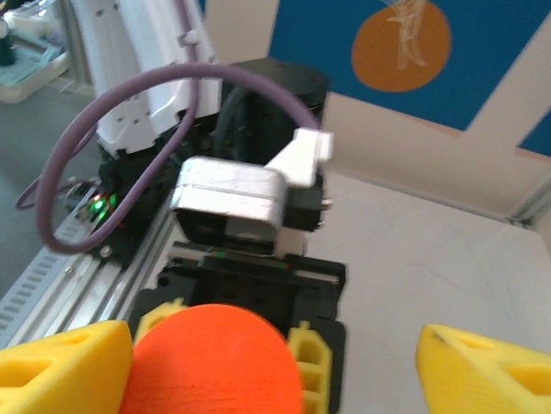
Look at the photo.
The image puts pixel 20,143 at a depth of 60.0 cm.
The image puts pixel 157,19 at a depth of 26.6 cm.
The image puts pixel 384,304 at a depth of 54.9 cm.
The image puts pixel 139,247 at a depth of 51.7 cm.
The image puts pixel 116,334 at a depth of 8.5 cm.
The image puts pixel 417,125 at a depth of 72.0 cm.
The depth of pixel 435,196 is 83.4 cm.
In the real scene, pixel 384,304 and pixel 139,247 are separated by 37.6 cm, point to point.
